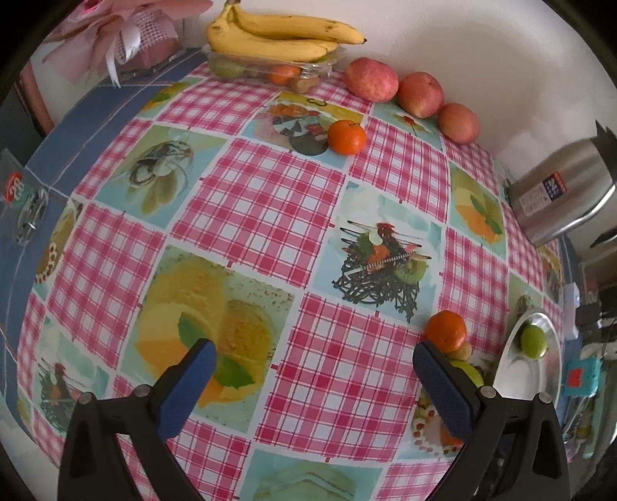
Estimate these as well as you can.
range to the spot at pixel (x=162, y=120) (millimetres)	198
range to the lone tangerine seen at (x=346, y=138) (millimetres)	199
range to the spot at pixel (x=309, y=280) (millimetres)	182
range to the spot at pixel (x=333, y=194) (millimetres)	209
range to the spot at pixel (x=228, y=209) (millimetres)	185
